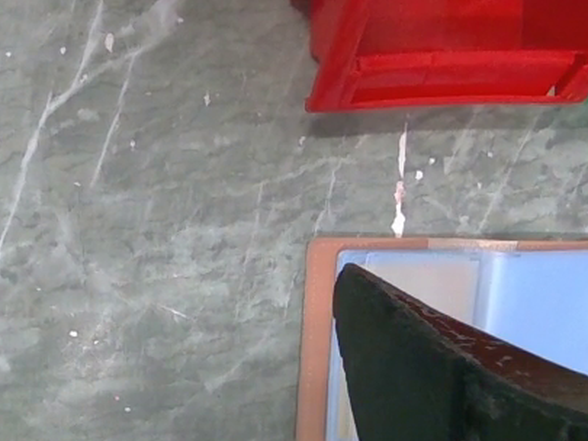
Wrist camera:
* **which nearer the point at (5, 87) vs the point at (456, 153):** the point at (5, 87)
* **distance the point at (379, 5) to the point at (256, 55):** 6.0 centimeters
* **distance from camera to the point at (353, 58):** 23.3 centimeters
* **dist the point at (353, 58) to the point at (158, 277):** 12.7 centimeters
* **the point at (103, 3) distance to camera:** 25.4 centimeters
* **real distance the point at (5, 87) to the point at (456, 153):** 20.7 centimeters
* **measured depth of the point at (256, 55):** 27.7 centimeters
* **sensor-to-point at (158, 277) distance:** 28.0 centimeters
